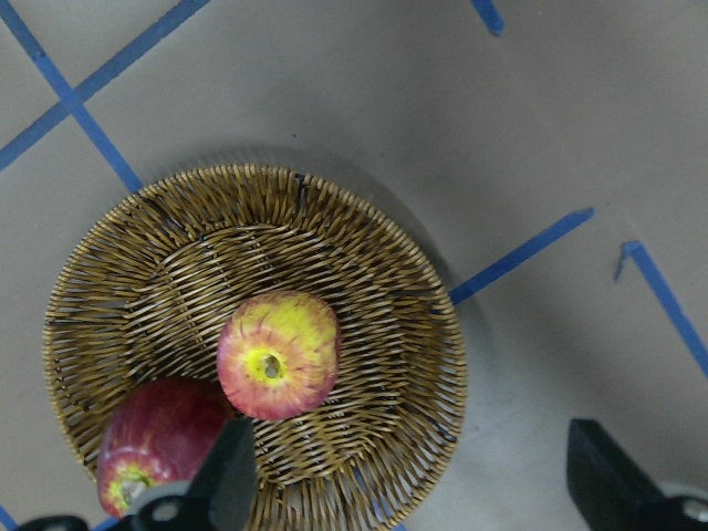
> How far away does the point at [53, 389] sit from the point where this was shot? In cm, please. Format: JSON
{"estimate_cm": 29}
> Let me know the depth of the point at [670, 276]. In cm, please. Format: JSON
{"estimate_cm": 31}
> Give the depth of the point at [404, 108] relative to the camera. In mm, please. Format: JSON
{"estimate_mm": 288}
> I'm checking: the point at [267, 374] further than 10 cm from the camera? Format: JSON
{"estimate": true}
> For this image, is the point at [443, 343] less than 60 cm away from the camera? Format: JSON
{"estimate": true}
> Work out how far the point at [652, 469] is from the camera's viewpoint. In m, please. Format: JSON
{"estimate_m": 0.33}
